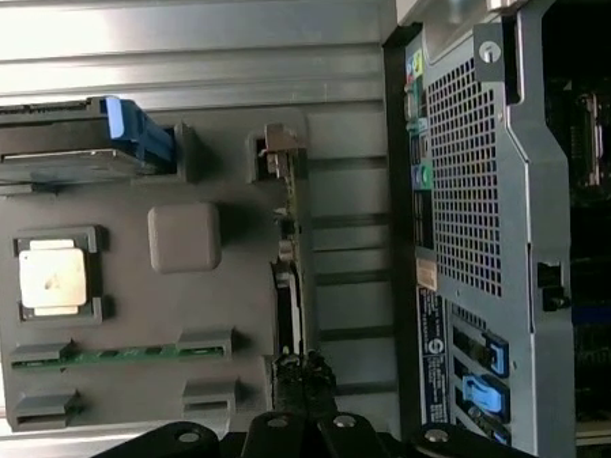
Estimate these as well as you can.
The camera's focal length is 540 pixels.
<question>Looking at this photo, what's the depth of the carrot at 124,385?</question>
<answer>I don't see the carrot anywhere in the frame.</answer>
